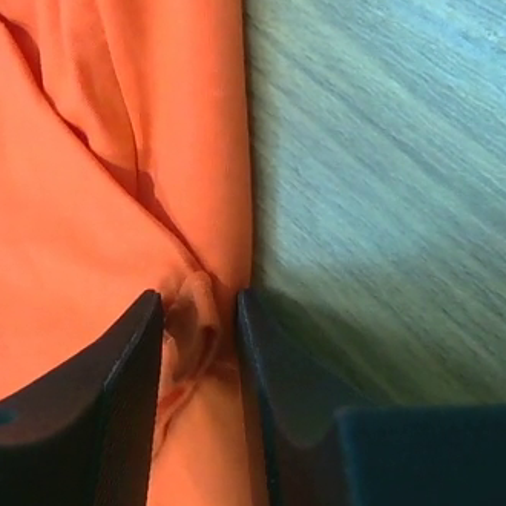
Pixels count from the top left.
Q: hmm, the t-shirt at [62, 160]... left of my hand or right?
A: left
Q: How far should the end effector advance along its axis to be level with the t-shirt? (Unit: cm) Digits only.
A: 5.1
